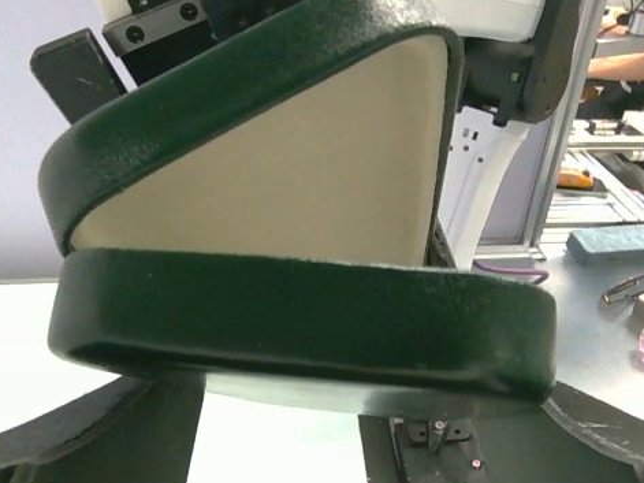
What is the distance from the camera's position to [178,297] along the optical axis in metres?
0.081

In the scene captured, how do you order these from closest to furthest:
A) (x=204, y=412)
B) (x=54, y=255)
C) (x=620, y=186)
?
(x=204, y=412)
(x=54, y=255)
(x=620, y=186)

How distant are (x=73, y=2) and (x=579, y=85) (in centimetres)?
69.0

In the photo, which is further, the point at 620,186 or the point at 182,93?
the point at 620,186

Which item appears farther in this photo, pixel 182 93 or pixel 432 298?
pixel 182 93

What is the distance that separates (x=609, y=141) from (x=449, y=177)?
0.961 m

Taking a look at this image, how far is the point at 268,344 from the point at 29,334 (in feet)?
2.536

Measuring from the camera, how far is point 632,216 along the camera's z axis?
3.263 feet

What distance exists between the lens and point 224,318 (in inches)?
3.11

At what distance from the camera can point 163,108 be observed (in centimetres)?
10.4

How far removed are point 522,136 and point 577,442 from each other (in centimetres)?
46.7

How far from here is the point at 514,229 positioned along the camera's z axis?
91.1cm

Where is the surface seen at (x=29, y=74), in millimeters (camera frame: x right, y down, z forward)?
(-393, -224, 740)

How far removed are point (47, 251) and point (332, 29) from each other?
901 mm

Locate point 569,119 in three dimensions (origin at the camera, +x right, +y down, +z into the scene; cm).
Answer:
(37.1, -18.2, 79.3)

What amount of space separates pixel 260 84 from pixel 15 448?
7.2 centimetres

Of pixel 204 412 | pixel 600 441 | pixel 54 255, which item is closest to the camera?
pixel 600 441

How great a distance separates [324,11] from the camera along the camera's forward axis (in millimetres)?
105

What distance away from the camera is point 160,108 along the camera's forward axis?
0.340ft

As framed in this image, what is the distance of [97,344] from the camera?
0.081 meters

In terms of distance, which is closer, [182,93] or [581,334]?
[182,93]

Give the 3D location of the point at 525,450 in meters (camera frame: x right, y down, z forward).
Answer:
(0.039, 0.040, 0.099)

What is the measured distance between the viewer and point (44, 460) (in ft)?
0.220
